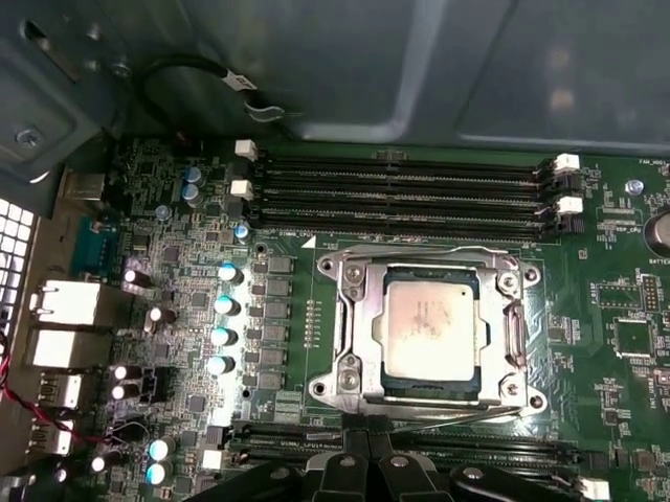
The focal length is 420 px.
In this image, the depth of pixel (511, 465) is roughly 16.9 centimeters.
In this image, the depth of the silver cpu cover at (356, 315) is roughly 18.4 centimeters.
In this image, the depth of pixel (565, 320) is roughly 18.6 centimeters.
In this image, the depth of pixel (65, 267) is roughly 18.1 centimeters.
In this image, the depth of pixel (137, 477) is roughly 17.6 centimeters.
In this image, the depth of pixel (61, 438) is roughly 16.6 centimeters.
